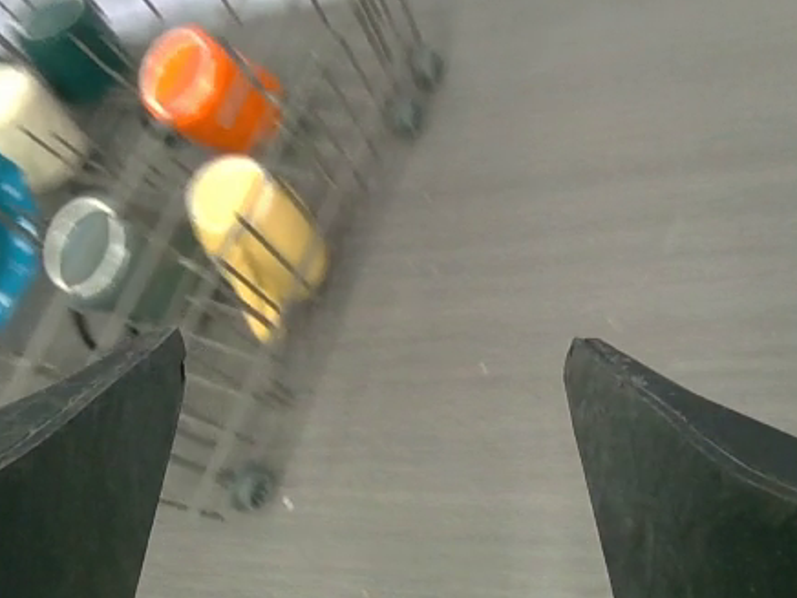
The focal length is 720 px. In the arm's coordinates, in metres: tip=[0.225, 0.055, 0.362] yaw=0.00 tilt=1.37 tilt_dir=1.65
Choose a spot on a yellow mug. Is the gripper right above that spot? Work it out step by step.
Yellow mug: at (275, 264)
Going straight down, the gripper lands at: (579, 540)
Gap right in the picture ≈ -0.169 m
Gap up in the picture ≈ 0.171 m
Picture right, in the arm's axes = (cos(yaw), sin(yaw)) = (cos(0.00), sin(0.00)) = (1.000, 0.000)
Picture up, in the arm's axes = (-sin(yaw), cos(yaw)) = (0.000, 1.000)
Move = gap right × picture right + gap up × picture up = -0.169 × (1.000, 0.000) + 0.171 × (0.000, 1.000) = (-0.169, 0.171) m
Target = tip + move = (0.225, 0.055) + (-0.169, 0.171) = (0.056, 0.226) m
Length of the move = √((-0.169)² + 0.171²) = 0.240 m
Lined up (within 0.02 m)? 0.240 ≥ 0.02, so no
